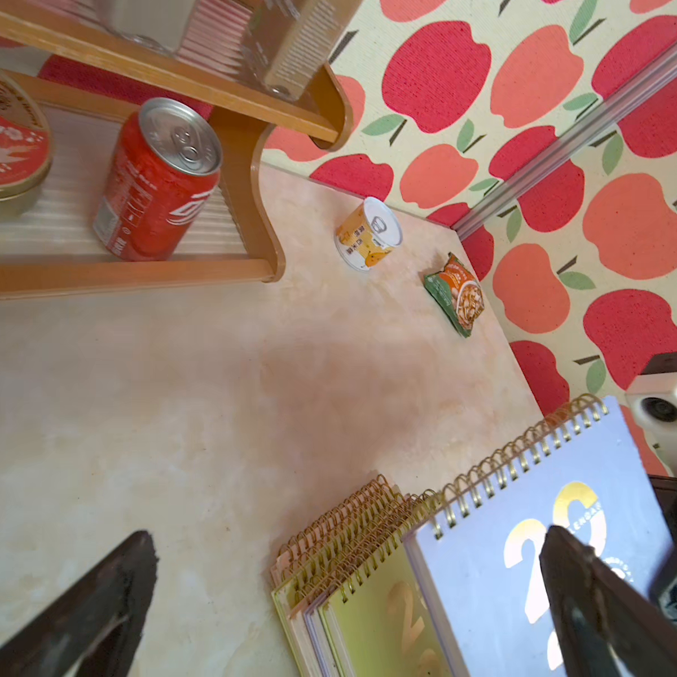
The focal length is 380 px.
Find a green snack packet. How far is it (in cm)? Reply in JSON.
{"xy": [452, 285], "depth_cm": 64.5}
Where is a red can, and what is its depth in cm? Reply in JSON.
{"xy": [166, 163], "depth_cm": 23.3}
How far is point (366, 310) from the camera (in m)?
0.507
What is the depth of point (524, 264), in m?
0.821
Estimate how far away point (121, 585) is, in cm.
8.2
